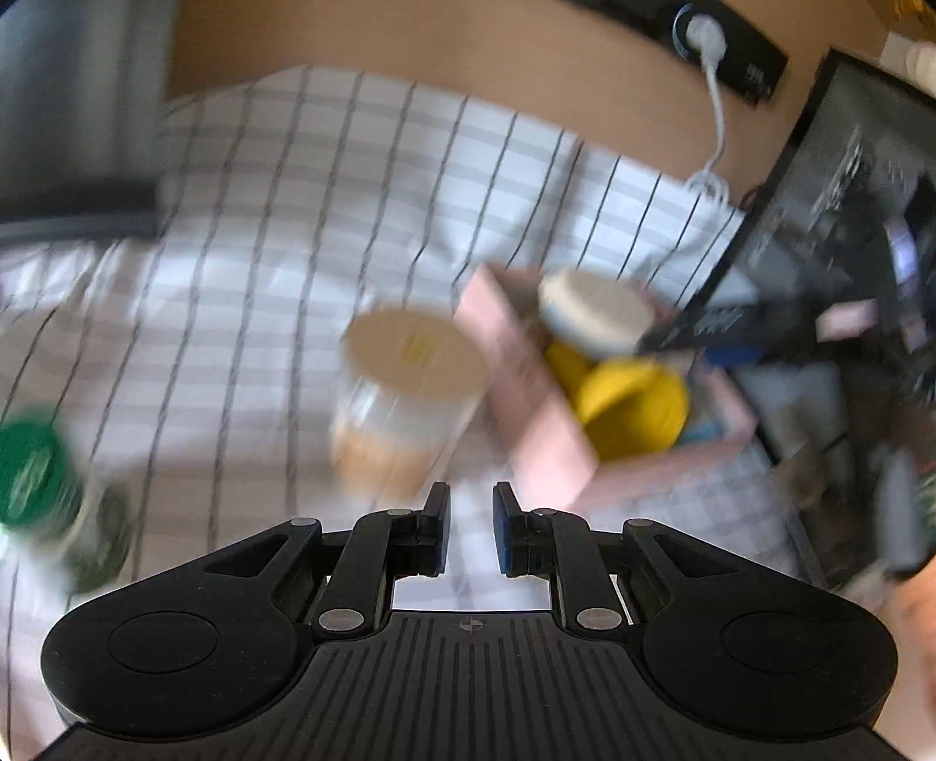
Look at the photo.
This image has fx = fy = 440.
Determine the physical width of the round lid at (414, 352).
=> About 3 inches, judging by the image.
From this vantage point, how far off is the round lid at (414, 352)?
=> About 8 inches.
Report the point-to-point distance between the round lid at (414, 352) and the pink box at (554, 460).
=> Roughly 4 inches.
